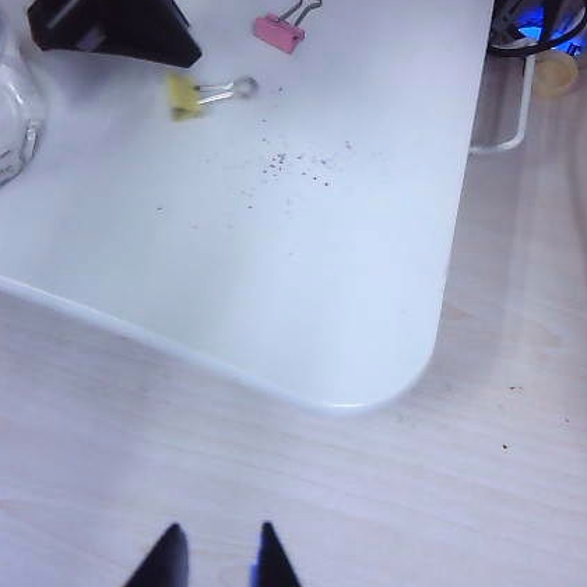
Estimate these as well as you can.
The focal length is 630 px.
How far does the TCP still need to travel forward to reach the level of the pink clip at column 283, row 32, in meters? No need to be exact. 0.32 meters
